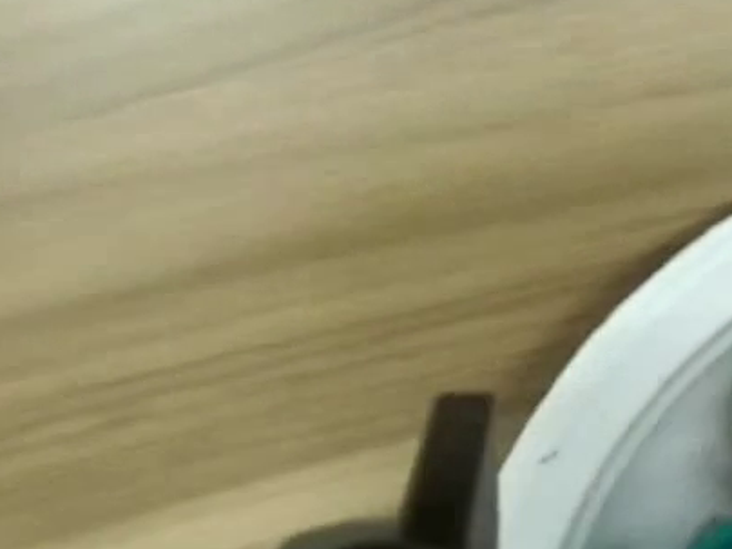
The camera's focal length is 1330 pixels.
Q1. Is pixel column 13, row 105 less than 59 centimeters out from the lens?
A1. Yes.

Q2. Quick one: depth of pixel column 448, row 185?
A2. 24.7 centimeters.

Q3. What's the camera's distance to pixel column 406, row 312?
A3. 25.3 centimeters.

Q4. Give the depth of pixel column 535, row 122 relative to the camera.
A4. 24.4 centimeters.

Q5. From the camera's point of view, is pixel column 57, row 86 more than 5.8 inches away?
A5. Yes.

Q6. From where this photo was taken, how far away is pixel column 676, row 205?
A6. 24.6 centimeters.

